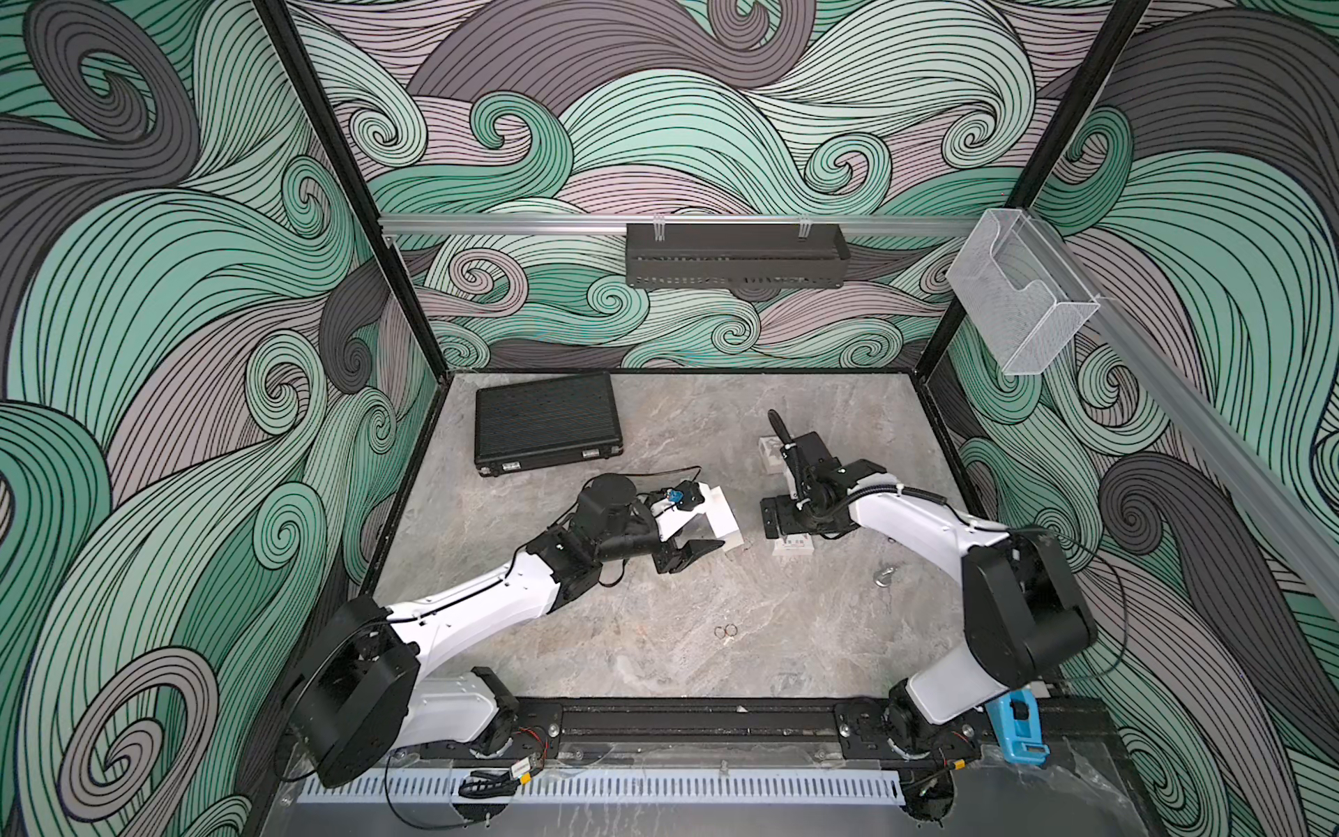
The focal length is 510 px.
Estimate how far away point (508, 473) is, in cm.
104.0
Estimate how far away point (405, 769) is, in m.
0.721
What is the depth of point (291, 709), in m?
0.430
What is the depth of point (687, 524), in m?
0.666
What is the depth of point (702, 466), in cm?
107.0
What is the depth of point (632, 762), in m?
0.726
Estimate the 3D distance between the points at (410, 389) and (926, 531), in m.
1.061
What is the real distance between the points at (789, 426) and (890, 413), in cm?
24.9
